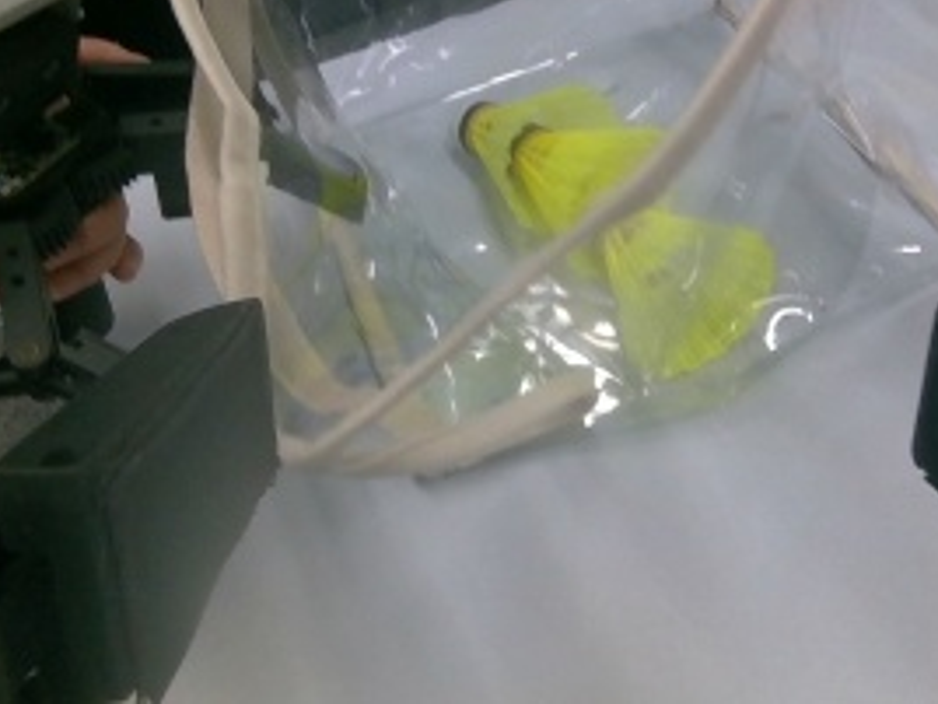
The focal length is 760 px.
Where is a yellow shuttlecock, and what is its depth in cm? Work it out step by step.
Location: (691, 267)
Edges: (617, 302), (774, 269)
Size in pixels = √((774 − 617)² + (302 − 269)²) = 160 px
True size ≈ 6.3 cm
Depth = focal length × true size / size in pixels = 760 × 6.3 / 160 = 29.9 cm
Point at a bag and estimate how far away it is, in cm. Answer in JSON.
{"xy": [610, 117], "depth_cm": 33.0}
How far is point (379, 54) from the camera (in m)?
0.43
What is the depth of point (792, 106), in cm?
36.6
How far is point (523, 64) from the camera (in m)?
0.41
